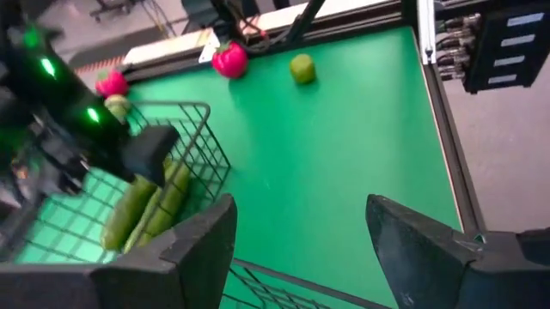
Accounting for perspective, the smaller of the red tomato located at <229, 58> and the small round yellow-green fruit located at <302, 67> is the small round yellow-green fruit.
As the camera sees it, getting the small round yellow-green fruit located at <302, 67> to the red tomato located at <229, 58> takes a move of 13.8 centimeters left, 4.0 centimeters up and 7.0 centimeters forward.
